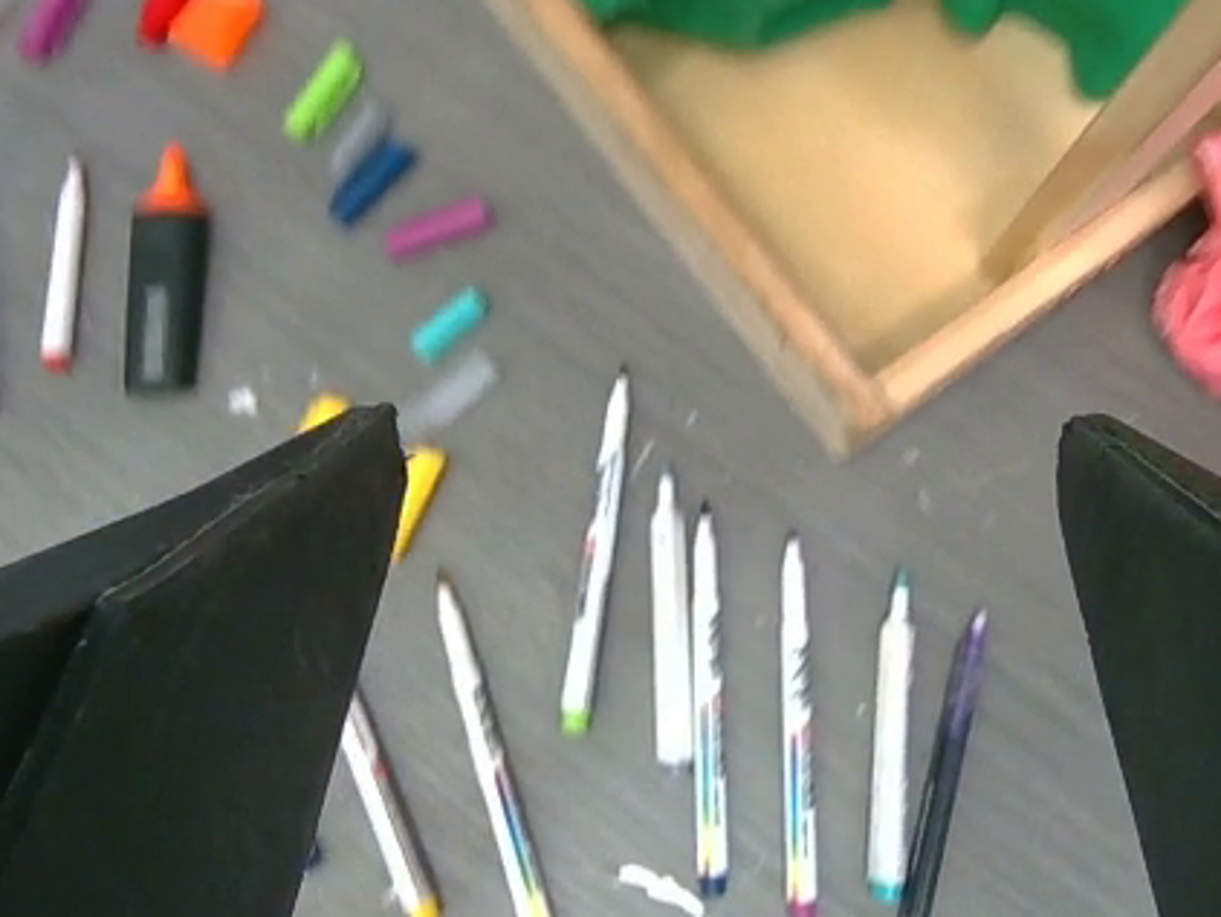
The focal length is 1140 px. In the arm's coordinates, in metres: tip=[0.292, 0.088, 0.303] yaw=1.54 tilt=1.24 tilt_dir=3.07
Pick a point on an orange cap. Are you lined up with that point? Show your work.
Orange cap: at (215, 18)
Going straight down, the gripper lands at: (662, 621)
Gap right in the picture ~ -0.189 m
Gap up in the picture ~ 0.237 m
Picture right, in the arm's axes = (cos(yaw), sin(yaw)) = (cos(1.54), sin(1.54)) = (0.031, 1.000)
Picture up, in the arm's axes = (-sin(yaw), cos(yaw)) = (-1.000, 0.031)
Move = gap right * picture right + gap up * picture up = -0.189 * (0.031, 1.000) + 0.237 * (-1.000, 0.031) = (-0.243, -0.182) m
Goal = tip + move = (0.292, 0.088) + (-0.243, -0.182) = (0.049, -0.094) m
Distance to move = sqrt((-0.243)**2 + (-0.182)**2) = 0.304 m
Lined up (within 0.02 m)? 0.304 >= 0.02, so no
